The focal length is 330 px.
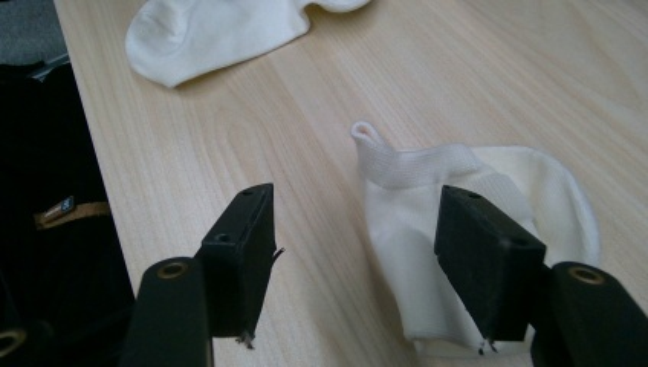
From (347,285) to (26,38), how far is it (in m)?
1.425

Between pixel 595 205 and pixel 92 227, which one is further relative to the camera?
pixel 92 227

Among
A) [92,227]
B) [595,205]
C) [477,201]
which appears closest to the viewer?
[477,201]

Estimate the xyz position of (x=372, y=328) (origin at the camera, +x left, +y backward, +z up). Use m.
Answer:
(-0.019, -0.131, -0.057)

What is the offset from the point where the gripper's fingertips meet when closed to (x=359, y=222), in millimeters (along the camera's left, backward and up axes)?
(-7, -34, -11)

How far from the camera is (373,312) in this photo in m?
0.133

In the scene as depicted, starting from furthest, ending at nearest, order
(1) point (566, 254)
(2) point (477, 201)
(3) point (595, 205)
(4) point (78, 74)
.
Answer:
1. (4) point (78, 74)
2. (3) point (595, 205)
3. (1) point (566, 254)
4. (2) point (477, 201)

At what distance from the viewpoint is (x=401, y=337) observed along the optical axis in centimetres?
12.8

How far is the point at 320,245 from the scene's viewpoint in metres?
0.144

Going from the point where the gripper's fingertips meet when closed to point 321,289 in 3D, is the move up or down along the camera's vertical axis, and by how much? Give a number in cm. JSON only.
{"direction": "down", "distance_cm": 3.8}

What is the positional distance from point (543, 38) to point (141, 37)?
0.223 metres

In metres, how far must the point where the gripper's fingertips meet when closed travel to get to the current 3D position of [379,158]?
0.025

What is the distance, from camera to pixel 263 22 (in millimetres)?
194

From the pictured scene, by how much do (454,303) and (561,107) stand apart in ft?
0.381

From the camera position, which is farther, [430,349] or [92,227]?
[92,227]

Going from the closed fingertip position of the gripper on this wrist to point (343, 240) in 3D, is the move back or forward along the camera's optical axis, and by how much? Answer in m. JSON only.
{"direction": "forward", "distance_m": 0.032}

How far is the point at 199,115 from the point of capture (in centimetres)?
17.6

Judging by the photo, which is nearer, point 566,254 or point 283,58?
point 566,254

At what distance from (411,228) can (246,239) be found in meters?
0.073

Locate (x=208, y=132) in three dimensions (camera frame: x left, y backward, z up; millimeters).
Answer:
(59, -171, 26)

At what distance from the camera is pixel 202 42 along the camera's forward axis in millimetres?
194

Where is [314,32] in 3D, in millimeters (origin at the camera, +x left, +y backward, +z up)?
(5, -186, 85)

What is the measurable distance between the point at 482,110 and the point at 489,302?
111 mm

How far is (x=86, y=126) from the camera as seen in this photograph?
0.974 ft

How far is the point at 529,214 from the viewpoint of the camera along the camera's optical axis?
128mm

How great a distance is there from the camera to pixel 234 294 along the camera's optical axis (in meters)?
0.071

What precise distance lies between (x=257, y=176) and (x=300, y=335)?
7.3 centimetres
